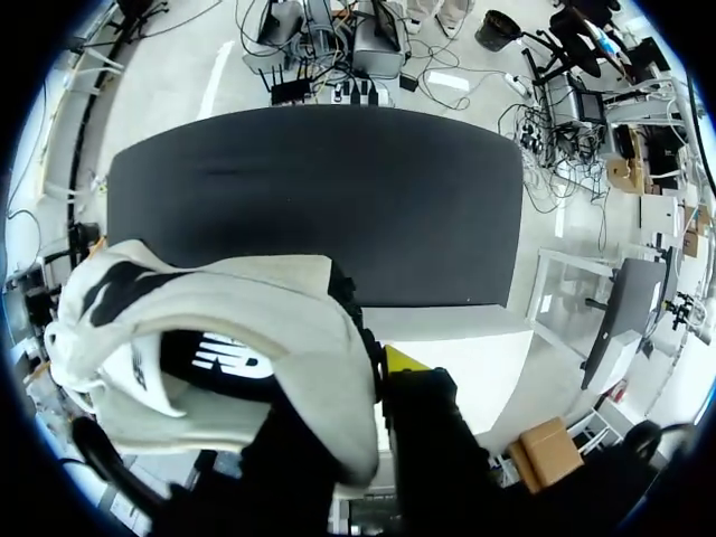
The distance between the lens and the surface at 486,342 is 34.8cm.
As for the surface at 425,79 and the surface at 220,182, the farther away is the surface at 425,79.
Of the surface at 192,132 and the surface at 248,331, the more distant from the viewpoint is the surface at 192,132.
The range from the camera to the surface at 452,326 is 38.8cm.
